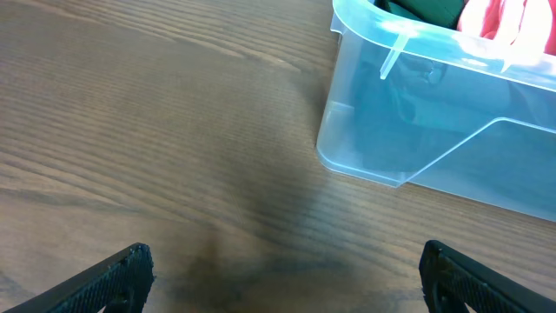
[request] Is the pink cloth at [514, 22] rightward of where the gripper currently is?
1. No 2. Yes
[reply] 2. Yes
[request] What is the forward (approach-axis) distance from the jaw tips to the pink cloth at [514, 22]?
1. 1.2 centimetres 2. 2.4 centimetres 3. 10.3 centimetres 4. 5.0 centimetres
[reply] 3. 10.3 centimetres
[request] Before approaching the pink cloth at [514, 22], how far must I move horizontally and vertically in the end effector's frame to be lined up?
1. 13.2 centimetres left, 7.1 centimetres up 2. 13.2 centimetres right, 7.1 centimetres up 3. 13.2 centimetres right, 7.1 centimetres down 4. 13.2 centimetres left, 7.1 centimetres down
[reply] 2. 13.2 centimetres right, 7.1 centimetres up
